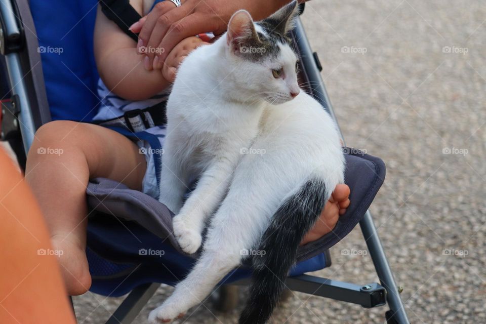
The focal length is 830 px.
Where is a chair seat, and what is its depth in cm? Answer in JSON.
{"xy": [157, 251], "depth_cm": 92.4}
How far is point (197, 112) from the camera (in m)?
0.90
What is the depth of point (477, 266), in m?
1.26
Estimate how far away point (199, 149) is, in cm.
92.3
